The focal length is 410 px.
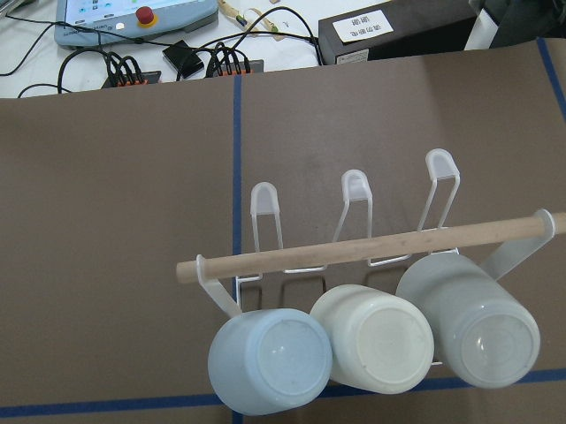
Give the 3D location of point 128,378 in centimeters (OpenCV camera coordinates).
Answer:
(-15.3, 16.6, 40.3)

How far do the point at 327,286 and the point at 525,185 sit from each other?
250 millimetres

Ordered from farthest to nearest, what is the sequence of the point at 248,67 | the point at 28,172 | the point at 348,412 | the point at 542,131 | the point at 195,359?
1. the point at 248,67
2. the point at 28,172
3. the point at 542,131
4. the point at 195,359
5. the point at 348,412

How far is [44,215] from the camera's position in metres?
0.488

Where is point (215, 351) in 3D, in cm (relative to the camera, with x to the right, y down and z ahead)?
(-4.9, 10.0, 29.1)

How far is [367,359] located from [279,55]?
0.585 metres

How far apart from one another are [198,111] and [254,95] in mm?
76

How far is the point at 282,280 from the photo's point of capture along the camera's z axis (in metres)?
0.429

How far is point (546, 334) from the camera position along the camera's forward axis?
1.272 ft

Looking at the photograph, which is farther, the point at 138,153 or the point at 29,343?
the point at 138,153

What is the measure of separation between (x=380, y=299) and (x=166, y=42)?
0.647 metres

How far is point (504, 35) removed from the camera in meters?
0.630

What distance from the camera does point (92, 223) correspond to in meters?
0.479

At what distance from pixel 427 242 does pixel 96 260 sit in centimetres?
36.4

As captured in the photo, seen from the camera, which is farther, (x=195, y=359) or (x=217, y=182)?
(x=217, y=182)

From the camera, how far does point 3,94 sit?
0.717 metres

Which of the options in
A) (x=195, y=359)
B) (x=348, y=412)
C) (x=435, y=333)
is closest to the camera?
(x=435, y=333)

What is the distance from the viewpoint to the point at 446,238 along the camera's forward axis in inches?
10.08

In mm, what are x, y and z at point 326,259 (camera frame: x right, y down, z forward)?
(27, 30, 256)

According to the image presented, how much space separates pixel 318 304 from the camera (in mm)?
308

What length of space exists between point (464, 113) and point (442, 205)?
0.426ft

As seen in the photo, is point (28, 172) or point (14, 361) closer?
point (14, 361)

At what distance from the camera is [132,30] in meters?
0.713
